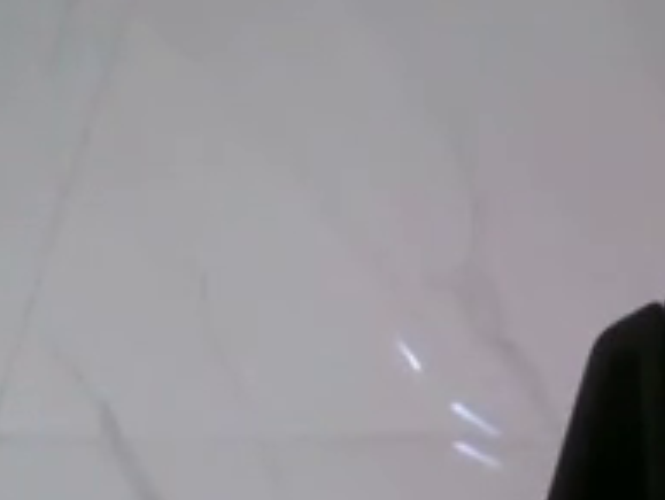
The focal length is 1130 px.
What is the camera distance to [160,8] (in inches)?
62.03

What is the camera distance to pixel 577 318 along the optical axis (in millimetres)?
1091

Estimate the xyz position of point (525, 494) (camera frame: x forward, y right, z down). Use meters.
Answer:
(1.008, 0.177, 0.225)

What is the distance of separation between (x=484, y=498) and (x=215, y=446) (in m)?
0.305

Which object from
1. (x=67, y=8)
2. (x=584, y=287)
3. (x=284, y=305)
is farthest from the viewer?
(x=67, y=8)

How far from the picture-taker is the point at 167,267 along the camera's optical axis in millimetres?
1351

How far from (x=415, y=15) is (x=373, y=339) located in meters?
0.432

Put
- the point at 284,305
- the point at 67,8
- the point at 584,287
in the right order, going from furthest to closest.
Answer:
the point at 67,8 > the point at 284,305 > the point at 584,287

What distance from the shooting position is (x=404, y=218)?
124.7 centimetres

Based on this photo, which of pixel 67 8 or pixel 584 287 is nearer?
pixel 584 287

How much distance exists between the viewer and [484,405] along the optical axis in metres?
1.091

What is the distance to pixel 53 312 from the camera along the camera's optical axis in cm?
138.7

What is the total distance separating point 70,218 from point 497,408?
2.035 feet

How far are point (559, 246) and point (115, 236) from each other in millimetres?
547

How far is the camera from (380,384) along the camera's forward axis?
1.153m

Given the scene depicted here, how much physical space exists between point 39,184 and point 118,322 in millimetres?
256

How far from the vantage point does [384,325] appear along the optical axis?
1.189 meters

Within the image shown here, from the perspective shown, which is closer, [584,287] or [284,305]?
[584,287]

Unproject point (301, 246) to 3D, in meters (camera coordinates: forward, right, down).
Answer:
(1.286, -0.028, -0.002)

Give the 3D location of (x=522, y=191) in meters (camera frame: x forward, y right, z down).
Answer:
(1.203, 0.205, -0.064)

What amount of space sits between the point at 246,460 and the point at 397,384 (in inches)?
6.87

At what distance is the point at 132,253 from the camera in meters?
1.381
